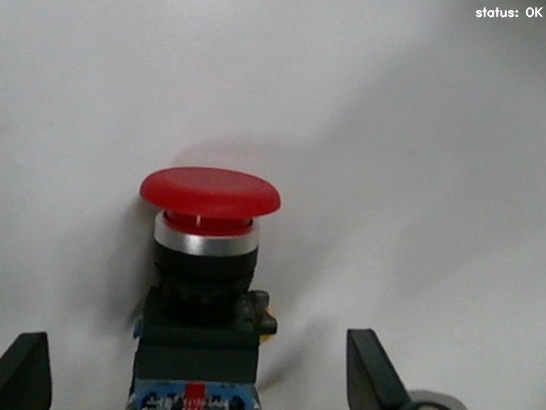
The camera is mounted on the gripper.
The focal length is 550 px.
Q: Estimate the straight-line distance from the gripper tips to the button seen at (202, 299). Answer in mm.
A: 22
